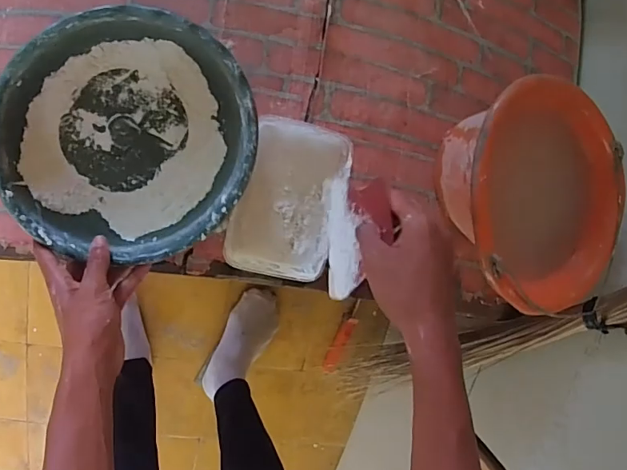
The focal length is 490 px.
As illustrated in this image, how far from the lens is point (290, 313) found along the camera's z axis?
3.412ft

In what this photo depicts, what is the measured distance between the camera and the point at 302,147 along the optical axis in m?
0.536

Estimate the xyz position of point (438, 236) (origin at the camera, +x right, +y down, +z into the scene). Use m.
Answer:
(0.108, -0.002, 0.413)

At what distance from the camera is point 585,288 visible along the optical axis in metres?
0.530

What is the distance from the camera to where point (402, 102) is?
59.1cm

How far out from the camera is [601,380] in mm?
560

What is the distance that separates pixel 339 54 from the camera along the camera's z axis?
56.1cm

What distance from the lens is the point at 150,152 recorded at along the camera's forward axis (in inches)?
19.71

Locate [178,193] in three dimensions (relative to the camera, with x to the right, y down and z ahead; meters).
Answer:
(-0.140, -0.046, 0.509)

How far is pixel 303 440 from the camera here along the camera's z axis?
1.152 m

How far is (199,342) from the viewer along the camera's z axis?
3.270ft

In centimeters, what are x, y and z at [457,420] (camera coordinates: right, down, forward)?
(12.1, 13.8, 36.1)

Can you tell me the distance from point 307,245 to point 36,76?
34.5 centimetres

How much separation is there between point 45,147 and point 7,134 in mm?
48
